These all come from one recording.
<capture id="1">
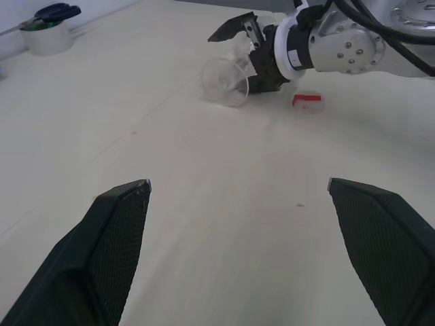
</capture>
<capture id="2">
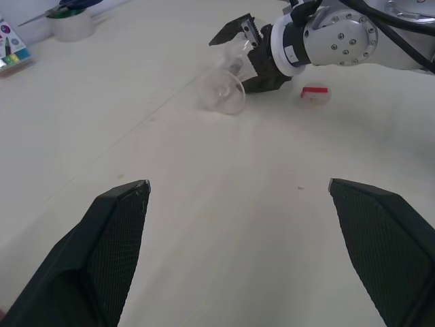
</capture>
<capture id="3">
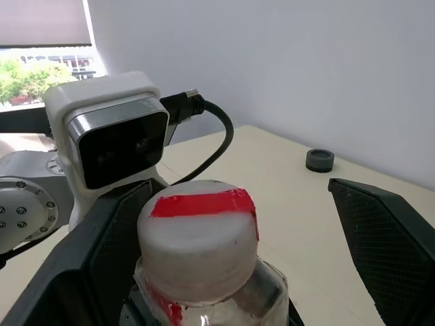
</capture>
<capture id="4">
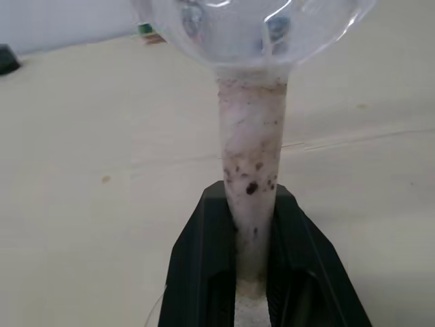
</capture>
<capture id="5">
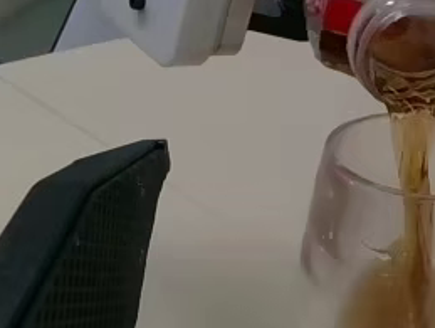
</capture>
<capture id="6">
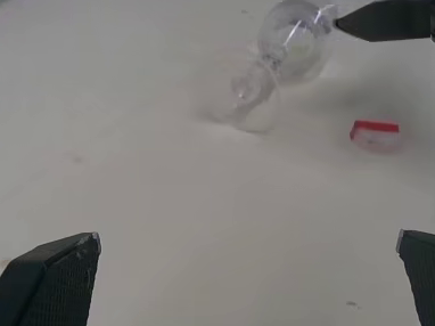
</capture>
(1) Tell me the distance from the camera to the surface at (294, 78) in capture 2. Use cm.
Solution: I'd say 39.0 cm.
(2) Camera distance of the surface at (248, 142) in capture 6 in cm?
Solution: Roughly 34.6 cm from the viewpoint.
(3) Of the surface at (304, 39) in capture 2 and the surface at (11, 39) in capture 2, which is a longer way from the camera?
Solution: The surface at (11, 39) in capture 2 is deeper.
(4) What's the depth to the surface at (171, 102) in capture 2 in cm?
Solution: The surface at (171, 102) in capture 2 sits about 37.3 cm away.
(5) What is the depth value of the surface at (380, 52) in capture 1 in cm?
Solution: Approximately 23.8 cm.
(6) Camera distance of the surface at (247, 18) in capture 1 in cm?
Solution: 30.3 cm.
